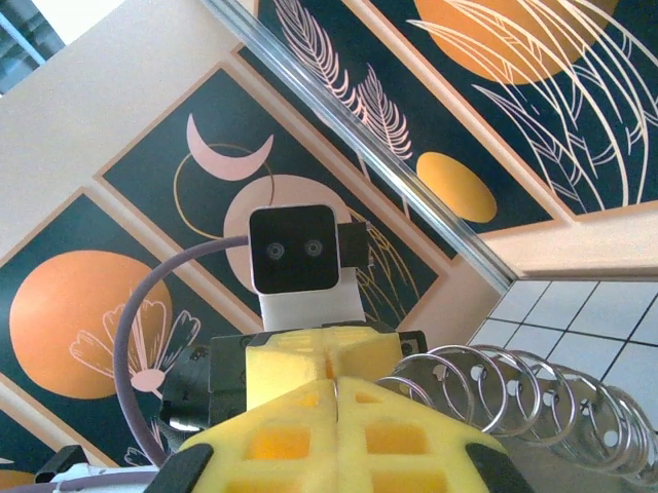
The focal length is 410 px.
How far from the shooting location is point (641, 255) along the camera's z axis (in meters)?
0.556

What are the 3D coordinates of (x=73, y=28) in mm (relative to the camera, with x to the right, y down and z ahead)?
(-1309, -1142, 2062)

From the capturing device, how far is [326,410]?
0.074m

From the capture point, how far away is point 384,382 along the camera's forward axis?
116 millimetres

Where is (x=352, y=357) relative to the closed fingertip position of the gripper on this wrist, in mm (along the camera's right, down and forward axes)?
(4, -6, 16)

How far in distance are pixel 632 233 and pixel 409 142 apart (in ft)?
1.233

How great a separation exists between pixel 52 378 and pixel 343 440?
81.1 cm

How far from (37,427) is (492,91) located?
2.897 feet

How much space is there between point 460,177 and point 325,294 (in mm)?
592

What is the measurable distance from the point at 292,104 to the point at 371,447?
0.818 meters

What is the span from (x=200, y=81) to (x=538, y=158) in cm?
61.3

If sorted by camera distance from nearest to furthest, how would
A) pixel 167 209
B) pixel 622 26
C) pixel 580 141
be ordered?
1. pixel 622 26
2. pixel 580 141
3. pixel 167 209

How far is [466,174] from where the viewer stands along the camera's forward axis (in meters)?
0.701

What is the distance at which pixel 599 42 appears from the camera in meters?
0.383

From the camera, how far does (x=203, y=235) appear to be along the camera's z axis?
764 millimetres

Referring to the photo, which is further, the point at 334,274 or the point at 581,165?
the point at 581,165

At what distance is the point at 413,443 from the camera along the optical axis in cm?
7.0

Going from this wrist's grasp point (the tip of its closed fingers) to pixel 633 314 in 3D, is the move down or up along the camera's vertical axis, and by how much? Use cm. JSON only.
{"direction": "down", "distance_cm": 5.0}

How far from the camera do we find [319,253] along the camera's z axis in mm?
197

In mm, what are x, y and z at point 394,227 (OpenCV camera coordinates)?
(136, -48, 844)

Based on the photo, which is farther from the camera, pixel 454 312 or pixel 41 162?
pixel 454 312

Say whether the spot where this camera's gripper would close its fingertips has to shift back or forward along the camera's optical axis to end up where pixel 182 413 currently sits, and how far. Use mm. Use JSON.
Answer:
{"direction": "forward", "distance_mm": 147}

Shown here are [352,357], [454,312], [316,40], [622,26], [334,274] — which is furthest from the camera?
[454,312]

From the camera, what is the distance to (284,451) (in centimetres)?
7.1

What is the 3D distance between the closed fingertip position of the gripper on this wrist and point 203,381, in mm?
178

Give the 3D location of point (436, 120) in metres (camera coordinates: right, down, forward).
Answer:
(0.171, -0.206, 0.642)
